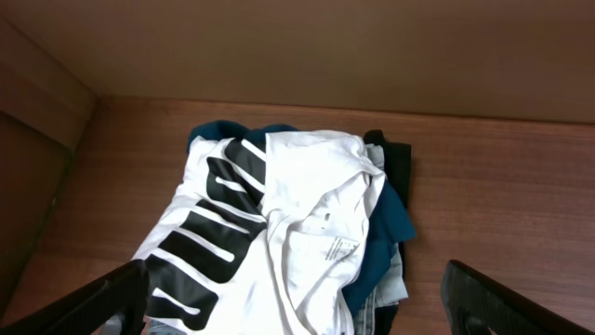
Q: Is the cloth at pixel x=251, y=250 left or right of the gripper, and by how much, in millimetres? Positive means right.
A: -41
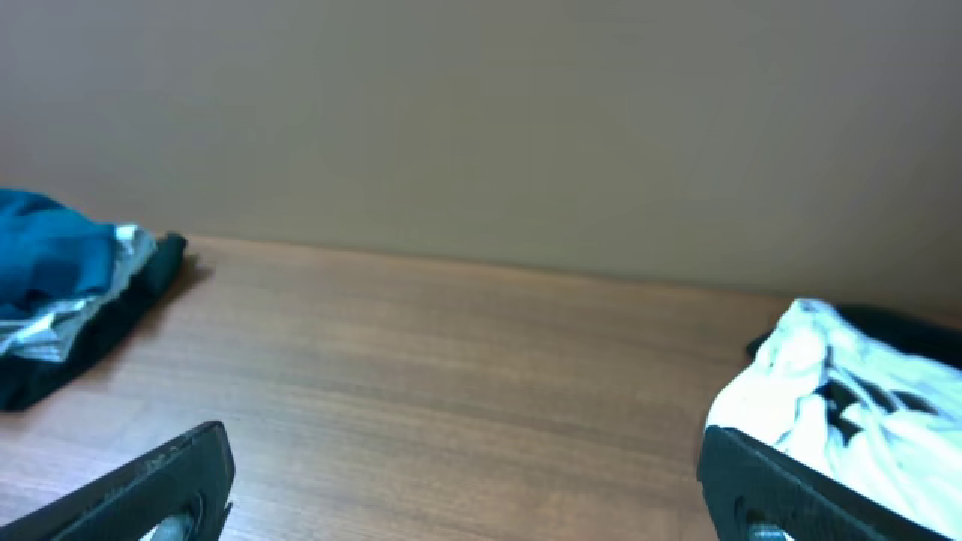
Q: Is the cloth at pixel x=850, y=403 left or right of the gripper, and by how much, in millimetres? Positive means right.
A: +306
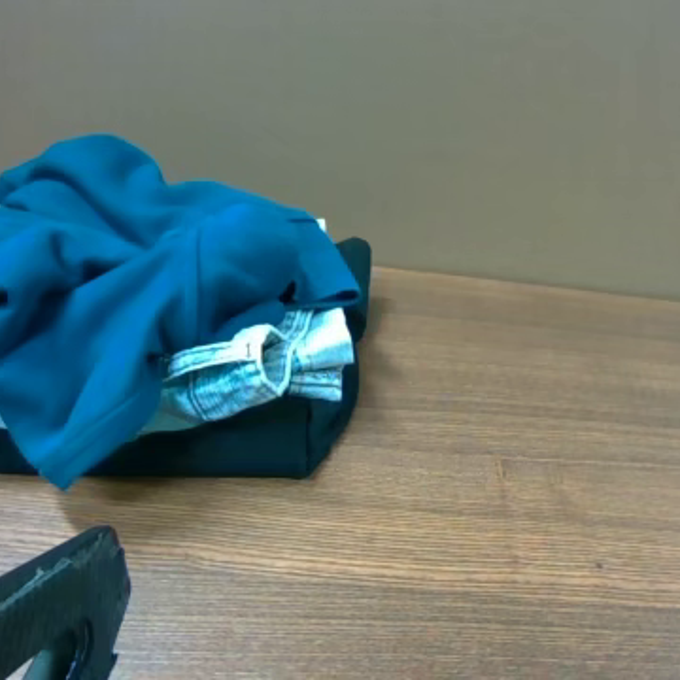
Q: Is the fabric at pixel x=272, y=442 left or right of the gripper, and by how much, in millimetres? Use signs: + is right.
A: -85
